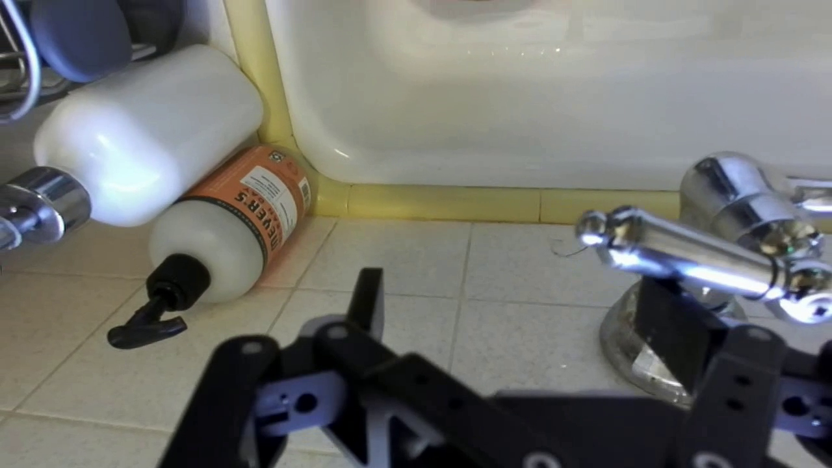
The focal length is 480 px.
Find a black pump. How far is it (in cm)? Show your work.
Location: (172, 286)
Edges: (134, 348), (198, 261)
Size in the image = sqrt((198 - 134)^2 + (348 - 261)^2) = 108 px
True size ≈ 5.7 cm
Distance = focal length * true size / size in the image = 480 * 5.7 / 108 = 25.3 cm
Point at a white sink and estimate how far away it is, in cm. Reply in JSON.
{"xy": [493, 123], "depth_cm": 40.8}
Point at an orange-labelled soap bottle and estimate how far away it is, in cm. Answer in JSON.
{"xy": [227, 227], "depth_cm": 27.7}
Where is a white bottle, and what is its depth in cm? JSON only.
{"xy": [153, 136], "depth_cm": 24.8}
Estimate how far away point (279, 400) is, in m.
0.110
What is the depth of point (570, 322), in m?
0.275
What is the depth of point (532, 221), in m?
0.363
